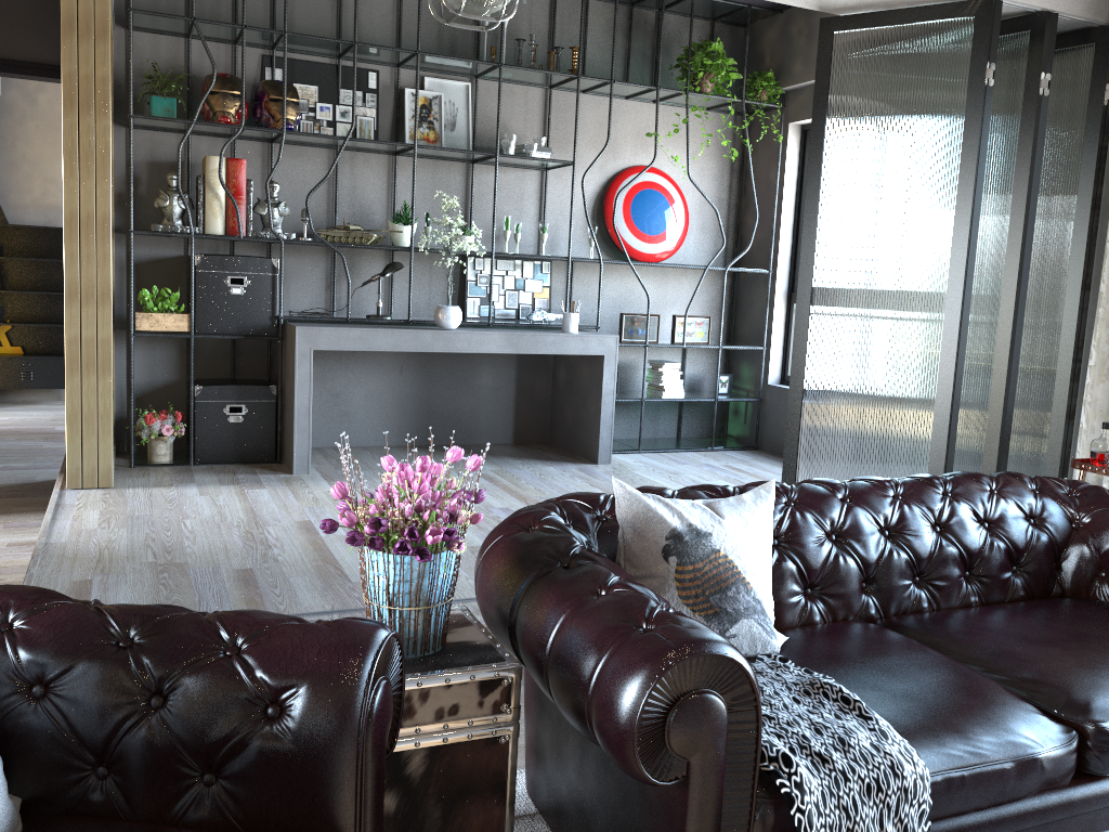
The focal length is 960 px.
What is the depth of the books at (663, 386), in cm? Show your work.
Opposite edges: (646, 385), (683, 385)
True size: about 27.6 cm
Size in the image = 683 - 646 = 37 px
Distance from the camera = focal length * true size / size in the image = 960 * 27.6 / 37 = 716.1 cm
